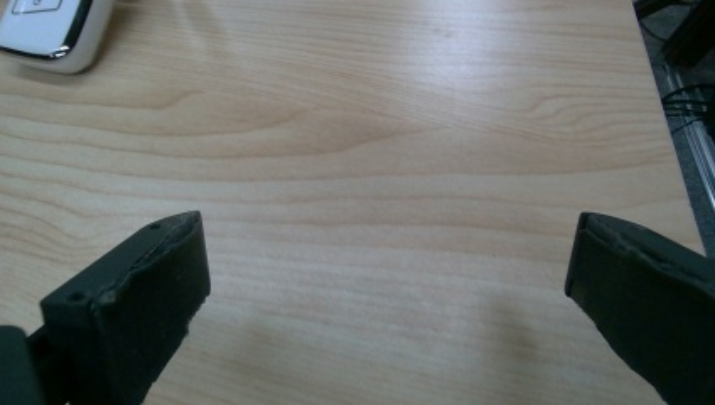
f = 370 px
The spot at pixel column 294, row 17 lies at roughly 0.187 m from the camera.
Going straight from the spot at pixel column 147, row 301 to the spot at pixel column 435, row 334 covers 0.078 m.
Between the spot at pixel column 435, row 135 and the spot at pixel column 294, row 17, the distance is 0.102 m.
